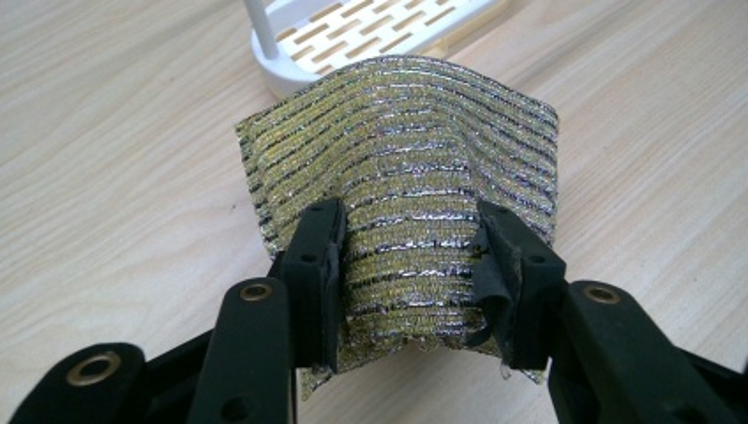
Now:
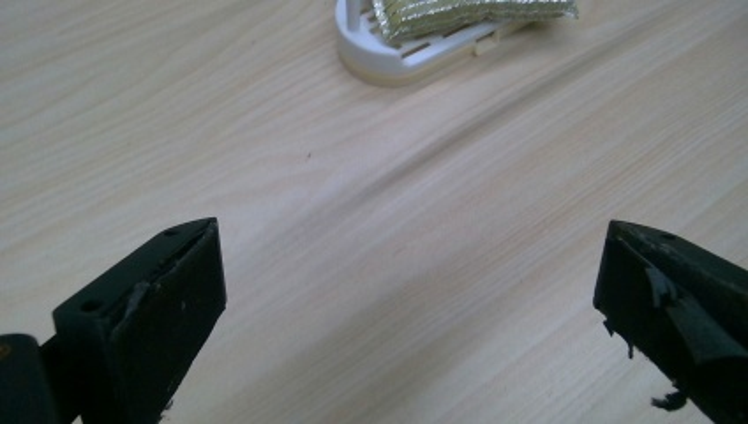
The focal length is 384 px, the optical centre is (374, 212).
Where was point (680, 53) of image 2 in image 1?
[658, 43]
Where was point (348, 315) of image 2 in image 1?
hidden
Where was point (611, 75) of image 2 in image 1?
[581, 75]
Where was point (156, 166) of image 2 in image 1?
[60, 236]
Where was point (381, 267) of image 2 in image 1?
hidden
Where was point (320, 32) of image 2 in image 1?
[246, 60]
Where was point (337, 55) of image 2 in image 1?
[266, 84]
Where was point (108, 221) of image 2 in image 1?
[1, 308]
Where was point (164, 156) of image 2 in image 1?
[70, 222]
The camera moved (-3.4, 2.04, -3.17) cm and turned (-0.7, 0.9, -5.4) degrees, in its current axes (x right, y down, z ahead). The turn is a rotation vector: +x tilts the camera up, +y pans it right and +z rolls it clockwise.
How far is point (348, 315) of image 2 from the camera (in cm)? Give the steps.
In image 1: hidden, so can't triangulate
Depth: about 18.6 cm
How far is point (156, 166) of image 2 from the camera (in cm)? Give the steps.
In image 1: (60, 236)
Lens distortion: small
Without the rotation = (60, 236) rotated by (0.7, -0.9, 5.4) degrees = (49, 201)
Disparity in x = 49 - 156 = -107 px
Pixels from centre = 49 - 374 = -325 px
Depth = (focal length * move right - pixels from centre * move ahead) / disparity = (384 * (-3.4) - (-325) * (-3.17)) / (-107) = (-1305.6 - 1030.25) / (-107) = -2335.85 / (-107) = 21.8 cm
